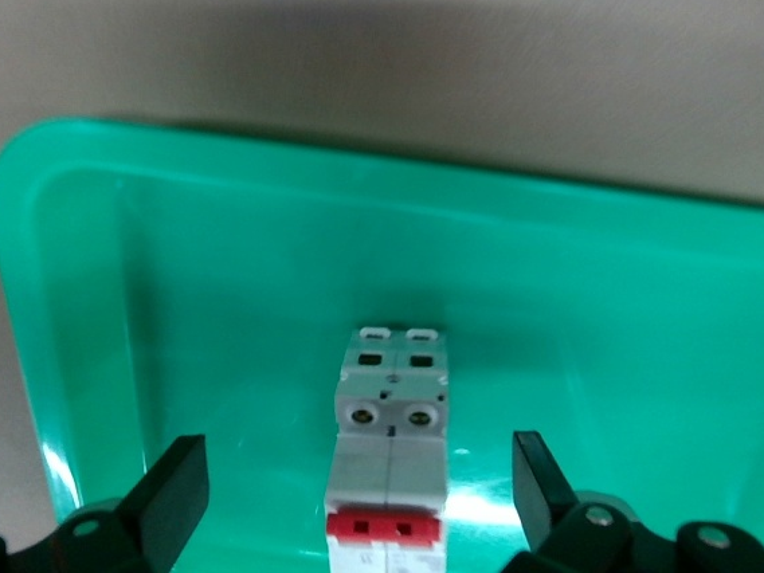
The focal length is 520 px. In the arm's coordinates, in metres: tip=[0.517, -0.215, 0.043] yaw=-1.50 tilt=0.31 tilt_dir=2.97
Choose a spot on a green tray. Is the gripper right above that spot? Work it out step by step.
Green tray: at (192, 274)
Spot straight below the gripper: (359, 442)
Gap right in the picture ≈ -0.068 m
Gap up in the picture ≈ 0.036 m
Picture right, in the arm's axes = (cos(yaw), sin(yaw)) = (cos(-1.50), sin(-1.50)) = (0.071, -0.997)
Picture up, in the arm's axes = (-sin(yaw), cos(yaw)) = (0.997, 0.071)
Move = gap right × picture right + gap up × picture up = -0.068 × (0.071, -0.997) + 0.036 × (0.997, 0.071) = (0.031, 0.070) m
Target = tip + move = (0.517, -0.215) + (0.031, 0.070) = (0.548, -0.145) m
Length of the move = √(0.031² + 0.070²) = 0.077 m
Lined up (within 0.02 m)? 0.077 ≥ 0.02, so no
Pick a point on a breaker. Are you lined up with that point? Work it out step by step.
Breaker: at (386, 495)
Spot straight below the gripper: (359, 442)
Gap right in the picture ≈ 0.010 m
Gap up in the picture ≈ 0.000 m
Picture right, in the arm's axes = (cos(yaw), sin(yaw)) = (cos(-1.50), sin(-1.50)) = (0.071, -0.997)
Picture up, in the arm's axes = (-sin(yaw), cos(yaw)) = (0.997, 0.071)
Move = gap right × picture right + gap up × picture up = 0.010 × (0.071, -0.997) + 0.000 × (0.997, 0.071) = (0.001, -0.010) m
Target = tip + move = (0.517, -0.215) + (0.001, -0.010) = (0.518, -0.225) m
Length of the move = √(0.001² + (-0.010)²) = 0.010 m
Lined up (within 0.02 m)? 0.010 < 0.02, so yes
